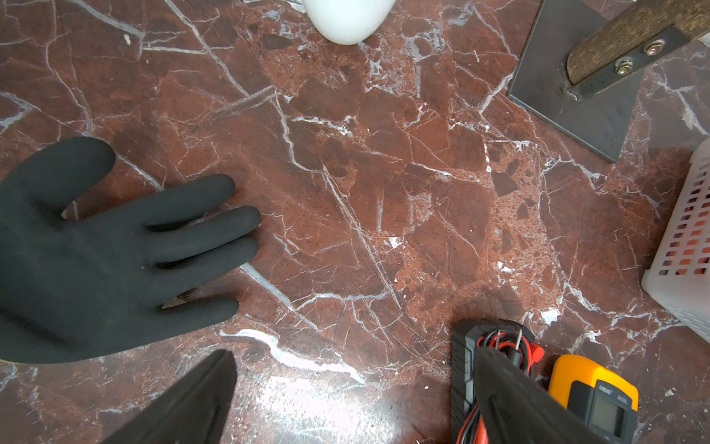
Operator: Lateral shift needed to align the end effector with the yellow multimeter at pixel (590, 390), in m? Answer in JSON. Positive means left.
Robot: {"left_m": -0.194}
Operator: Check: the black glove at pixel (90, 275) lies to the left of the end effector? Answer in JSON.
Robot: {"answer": true}
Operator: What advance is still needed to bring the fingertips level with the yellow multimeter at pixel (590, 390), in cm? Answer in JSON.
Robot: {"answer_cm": 6.0}
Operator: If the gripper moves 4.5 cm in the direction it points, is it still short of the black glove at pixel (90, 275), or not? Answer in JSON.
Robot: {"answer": true}
